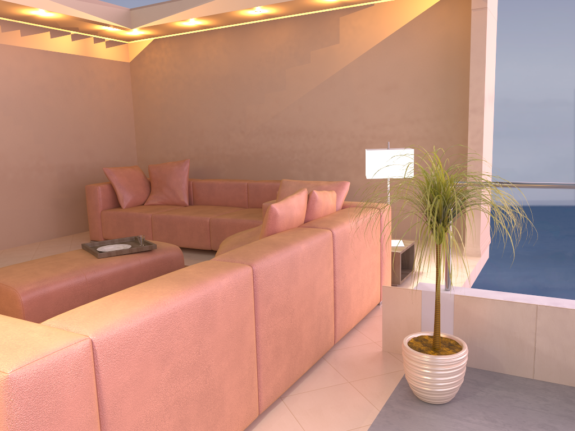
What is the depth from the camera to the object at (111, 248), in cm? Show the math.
Edge pixels: (96, 250), (131, 245)
Actual span across the line of sight ≈ 25.5 cm
Span in the image = √((131 − 96)² + (250 − 245)²) = 35 px
Focal length ≈ 500 px
Depth = focal length × actual span / span in the image = 500 × 25.5 / 35 = 364.3 cm
